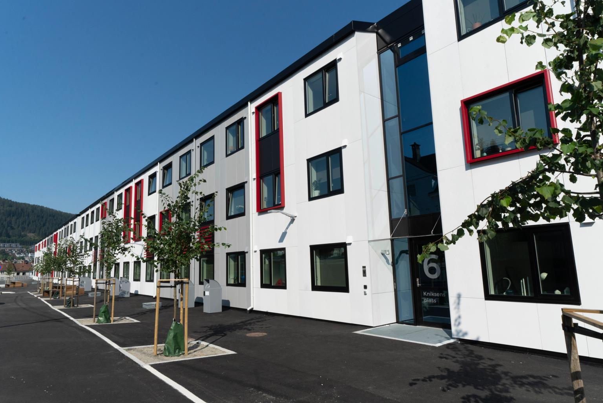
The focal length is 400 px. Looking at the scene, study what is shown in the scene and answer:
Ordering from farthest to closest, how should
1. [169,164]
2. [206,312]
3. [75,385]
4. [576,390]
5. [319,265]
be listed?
[169,164]
[206,312]
[319,265]
[75,385]
[576,390]

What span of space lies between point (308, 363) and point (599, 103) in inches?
286

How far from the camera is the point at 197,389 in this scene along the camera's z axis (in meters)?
6.85

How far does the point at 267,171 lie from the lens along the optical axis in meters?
18.3

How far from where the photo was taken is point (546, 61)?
896 cm

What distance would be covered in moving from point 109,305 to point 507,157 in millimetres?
22394

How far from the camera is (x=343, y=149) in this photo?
46.7 ft

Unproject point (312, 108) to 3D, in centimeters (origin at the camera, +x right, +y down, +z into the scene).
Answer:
(46, -381, 1617)

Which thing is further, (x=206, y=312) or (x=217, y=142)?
(x=217, y=142)

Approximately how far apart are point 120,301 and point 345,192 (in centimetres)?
2073

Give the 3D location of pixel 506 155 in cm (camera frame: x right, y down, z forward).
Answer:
(484, -108, 934)

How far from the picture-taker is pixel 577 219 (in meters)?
3.51

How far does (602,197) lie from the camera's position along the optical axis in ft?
10.9

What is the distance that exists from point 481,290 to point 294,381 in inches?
207

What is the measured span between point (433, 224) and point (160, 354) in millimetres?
8399

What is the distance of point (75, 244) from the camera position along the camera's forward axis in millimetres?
31936

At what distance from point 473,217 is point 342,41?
40.7 ft

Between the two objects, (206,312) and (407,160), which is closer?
(407,160)

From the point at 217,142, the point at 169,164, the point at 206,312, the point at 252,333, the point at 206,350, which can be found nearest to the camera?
the point at 206,350

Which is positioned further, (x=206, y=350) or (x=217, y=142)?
(x=217, y=142)

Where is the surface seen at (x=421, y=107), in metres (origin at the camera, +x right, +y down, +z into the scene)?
(3.94, -3.08, 13.02)

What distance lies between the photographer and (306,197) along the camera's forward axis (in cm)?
1582

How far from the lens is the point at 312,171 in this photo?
15.8 meters
